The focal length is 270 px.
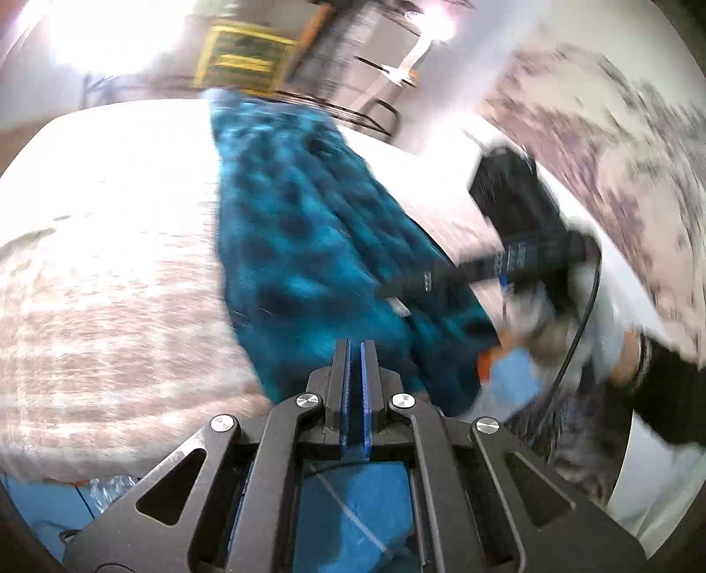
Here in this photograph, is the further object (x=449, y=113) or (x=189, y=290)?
(x=449, y=113)

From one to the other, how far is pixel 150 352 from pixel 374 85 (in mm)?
1846

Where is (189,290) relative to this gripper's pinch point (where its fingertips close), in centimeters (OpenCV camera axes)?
(-13.9, -2.5, 6.4)

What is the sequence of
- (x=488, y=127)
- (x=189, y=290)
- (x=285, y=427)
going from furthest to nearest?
(x=488, y=127) → (x=189, y=290) → (x=285, y=427)

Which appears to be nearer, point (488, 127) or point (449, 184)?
point (449, 184)

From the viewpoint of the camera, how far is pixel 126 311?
14.7 cm

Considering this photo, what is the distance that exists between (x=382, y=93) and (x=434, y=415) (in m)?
1.860

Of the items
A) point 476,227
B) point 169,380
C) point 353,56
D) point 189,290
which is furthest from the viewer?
point 353,56

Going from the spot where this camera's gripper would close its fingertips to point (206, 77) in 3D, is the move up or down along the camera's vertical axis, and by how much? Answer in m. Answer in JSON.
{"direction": "up", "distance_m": 0.786}

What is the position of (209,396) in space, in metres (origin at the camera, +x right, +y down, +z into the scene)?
(-0.100, 0.080, 0.151)

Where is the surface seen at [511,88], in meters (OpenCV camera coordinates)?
(0.839, -1.020, 0.980)

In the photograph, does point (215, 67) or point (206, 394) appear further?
point (215, 67)

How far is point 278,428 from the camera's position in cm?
6.5

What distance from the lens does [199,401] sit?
0.473ft

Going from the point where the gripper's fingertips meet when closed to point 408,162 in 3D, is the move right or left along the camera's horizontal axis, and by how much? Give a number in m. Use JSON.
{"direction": "right", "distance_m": 0.168}

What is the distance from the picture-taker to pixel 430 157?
5.081ft

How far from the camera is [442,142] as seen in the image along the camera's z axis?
145.5 centimetres

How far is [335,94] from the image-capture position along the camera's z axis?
971mm

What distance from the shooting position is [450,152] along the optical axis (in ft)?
4.647

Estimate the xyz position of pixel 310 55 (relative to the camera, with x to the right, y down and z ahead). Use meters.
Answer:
(-0.175, -0.876, 0.771)

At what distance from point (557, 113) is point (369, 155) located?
3.519 feet

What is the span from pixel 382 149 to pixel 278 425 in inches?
31.86

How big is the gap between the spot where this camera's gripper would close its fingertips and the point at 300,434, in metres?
0.066

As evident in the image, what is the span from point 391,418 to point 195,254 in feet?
0.744

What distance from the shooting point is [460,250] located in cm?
49.6

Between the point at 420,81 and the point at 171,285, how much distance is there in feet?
6.649

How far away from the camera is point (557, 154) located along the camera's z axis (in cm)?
88.3
